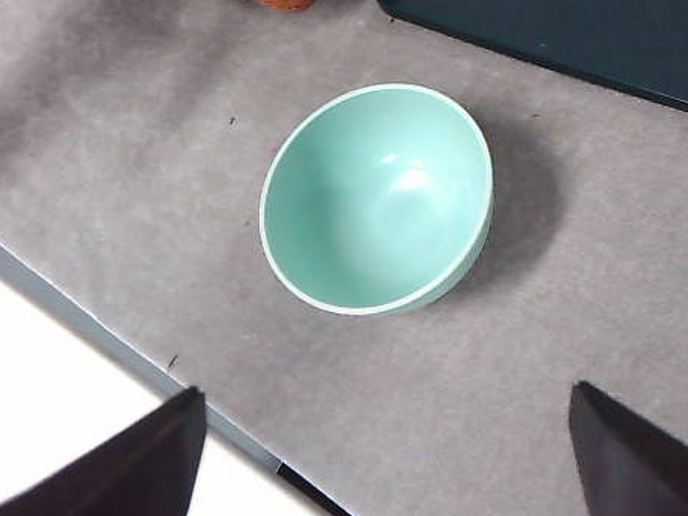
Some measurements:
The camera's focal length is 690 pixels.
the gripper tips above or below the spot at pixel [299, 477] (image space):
above
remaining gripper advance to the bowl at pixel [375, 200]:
27 cm
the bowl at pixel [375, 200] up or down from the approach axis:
down
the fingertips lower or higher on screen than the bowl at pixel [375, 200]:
lower
